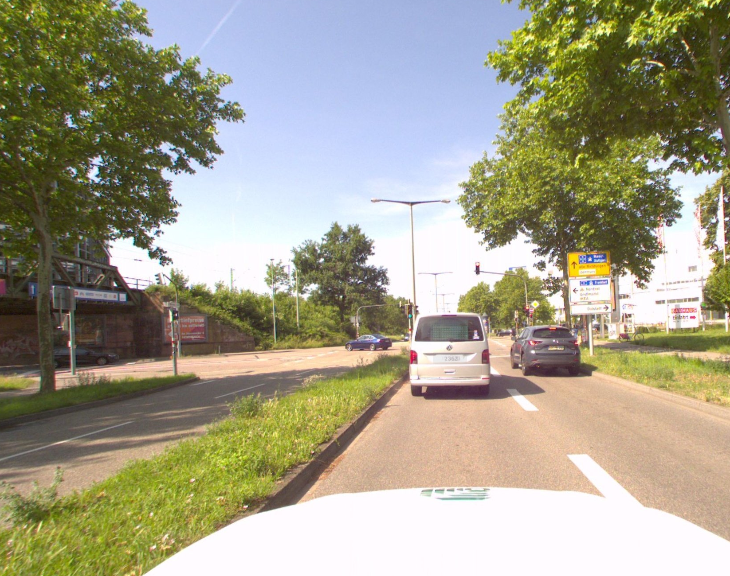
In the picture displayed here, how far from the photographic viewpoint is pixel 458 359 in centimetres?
901

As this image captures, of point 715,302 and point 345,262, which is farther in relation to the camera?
point 345,262

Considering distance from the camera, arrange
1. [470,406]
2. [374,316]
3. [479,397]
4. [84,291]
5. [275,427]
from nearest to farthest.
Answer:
[275,427]
[470,406]
[479,397]
[84,291]
[374,316]

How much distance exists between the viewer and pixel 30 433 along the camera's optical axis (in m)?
9.54

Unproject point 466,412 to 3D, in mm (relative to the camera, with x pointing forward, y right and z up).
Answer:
(7594, 1899, -2262)

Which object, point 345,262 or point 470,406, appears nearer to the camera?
point 470,406

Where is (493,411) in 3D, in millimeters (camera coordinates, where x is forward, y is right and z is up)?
(7504, 2395, -2251)

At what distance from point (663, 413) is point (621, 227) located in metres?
13.7

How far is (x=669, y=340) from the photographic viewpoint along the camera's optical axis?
24.9 meters

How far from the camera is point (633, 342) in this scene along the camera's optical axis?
26185 mm

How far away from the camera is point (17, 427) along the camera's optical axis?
10.6 metres

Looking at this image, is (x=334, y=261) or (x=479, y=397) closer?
(x=479, y=397)

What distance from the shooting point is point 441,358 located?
911 cm

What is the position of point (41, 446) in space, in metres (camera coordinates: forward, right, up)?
(7.86, -5.01, -2.55)

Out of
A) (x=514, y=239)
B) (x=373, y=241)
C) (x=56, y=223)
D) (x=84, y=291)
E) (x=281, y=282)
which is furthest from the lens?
(x=373, y=241)

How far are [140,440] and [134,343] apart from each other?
139ft

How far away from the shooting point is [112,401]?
13560 mm

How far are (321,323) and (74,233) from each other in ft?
160

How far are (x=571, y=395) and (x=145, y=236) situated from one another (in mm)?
17606

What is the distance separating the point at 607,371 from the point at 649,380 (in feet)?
8.61

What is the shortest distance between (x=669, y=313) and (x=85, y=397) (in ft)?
124

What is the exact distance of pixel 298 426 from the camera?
232 inches

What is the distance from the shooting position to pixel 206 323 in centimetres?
4816
